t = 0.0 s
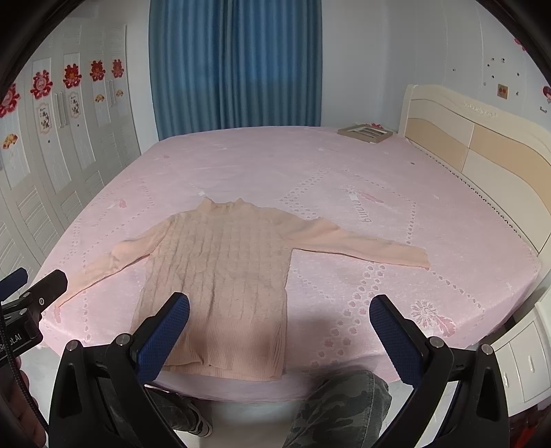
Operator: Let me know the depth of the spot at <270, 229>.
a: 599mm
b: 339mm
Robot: a: 599mm
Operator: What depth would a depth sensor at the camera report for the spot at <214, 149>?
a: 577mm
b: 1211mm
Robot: b: 1211mm
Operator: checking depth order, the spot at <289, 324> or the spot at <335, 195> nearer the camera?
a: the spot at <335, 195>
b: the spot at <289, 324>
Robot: b: the spot at <289, 324>
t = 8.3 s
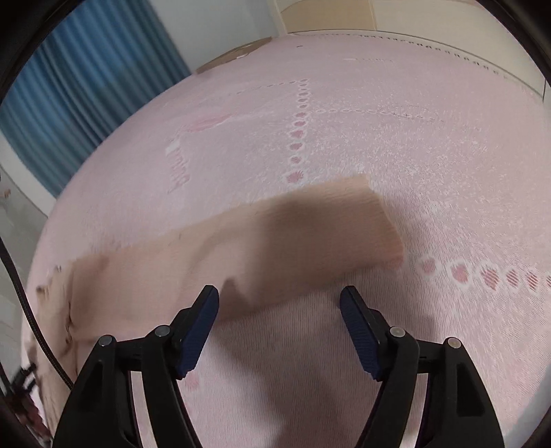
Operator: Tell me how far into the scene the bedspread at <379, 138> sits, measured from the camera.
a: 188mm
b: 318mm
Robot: a: 188mm
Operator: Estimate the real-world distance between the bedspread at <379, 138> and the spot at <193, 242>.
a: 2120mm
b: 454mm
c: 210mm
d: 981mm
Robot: c: 210mm
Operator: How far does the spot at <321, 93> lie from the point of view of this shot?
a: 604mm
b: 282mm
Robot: b: 282mm
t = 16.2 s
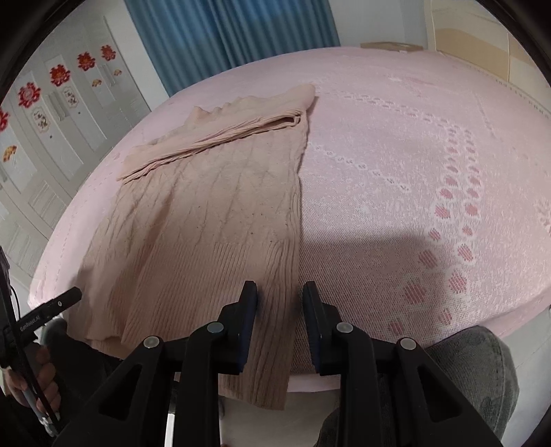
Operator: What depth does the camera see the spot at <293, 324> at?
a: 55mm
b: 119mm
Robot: b: 119mm
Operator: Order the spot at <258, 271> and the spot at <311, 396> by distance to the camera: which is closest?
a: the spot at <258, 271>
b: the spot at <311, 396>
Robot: b: the spot at <311, 396>
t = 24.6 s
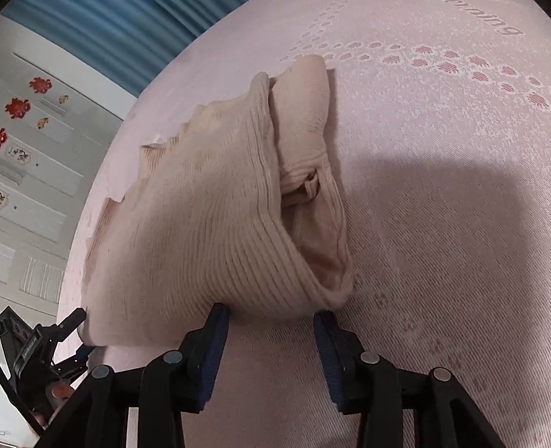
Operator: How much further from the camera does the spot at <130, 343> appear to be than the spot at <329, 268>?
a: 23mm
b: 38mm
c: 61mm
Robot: c: 61mm
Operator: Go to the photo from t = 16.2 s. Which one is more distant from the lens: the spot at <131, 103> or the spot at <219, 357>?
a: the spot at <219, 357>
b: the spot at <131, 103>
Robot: b: the spot at <131, 103>
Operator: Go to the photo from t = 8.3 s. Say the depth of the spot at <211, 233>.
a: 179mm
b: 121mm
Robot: a: 179mm
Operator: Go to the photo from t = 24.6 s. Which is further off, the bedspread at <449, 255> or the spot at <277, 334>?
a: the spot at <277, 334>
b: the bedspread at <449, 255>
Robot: a: the spot at <277, 334>
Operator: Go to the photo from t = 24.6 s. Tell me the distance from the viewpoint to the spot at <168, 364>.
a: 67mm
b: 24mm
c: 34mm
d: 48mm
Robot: a: 67mm
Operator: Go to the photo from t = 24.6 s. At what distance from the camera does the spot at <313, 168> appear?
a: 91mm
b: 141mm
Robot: b: 141mm
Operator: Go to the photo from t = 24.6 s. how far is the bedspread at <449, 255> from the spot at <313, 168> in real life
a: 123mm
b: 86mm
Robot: b: 86mm
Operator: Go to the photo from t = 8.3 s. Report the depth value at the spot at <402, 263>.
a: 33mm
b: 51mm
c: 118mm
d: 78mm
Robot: c: 118mm
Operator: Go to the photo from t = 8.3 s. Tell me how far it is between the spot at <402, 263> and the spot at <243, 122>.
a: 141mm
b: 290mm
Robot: b: 290mm
